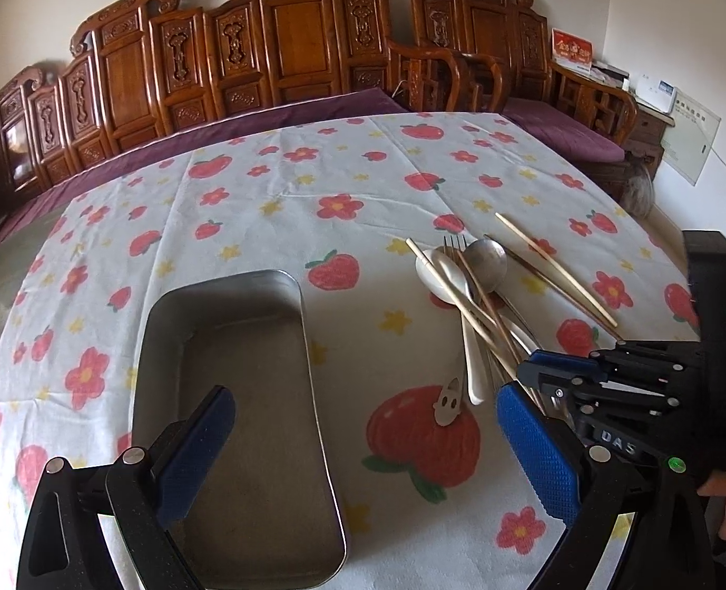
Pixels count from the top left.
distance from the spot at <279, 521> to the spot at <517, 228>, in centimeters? 36.3
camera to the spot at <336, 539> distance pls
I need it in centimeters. 16.0
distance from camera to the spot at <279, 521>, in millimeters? 166
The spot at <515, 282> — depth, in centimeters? 29.1
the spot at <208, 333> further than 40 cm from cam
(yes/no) no
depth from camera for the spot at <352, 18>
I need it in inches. 35.0
